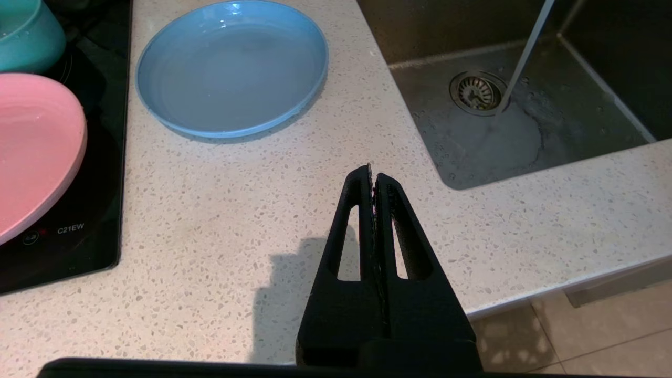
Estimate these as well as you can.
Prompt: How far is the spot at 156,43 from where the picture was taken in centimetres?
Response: Estimated at 37.3 centimeters.

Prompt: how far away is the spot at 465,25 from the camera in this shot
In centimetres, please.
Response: About 64.8 centimeters.

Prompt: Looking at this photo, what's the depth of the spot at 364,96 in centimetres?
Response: Roughly 36.8 centimeters from the viewpoint.

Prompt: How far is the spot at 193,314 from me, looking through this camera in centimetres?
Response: Depth: 27.0 centimeters.

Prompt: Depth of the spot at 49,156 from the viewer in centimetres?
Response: Maybe 30.7 centimeters.

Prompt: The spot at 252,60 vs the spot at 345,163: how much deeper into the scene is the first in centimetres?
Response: The spot at 252,60 is 5.2 centimeters farther back.

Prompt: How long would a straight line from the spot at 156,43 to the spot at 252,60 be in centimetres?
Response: Close to 10.7 centimeters.

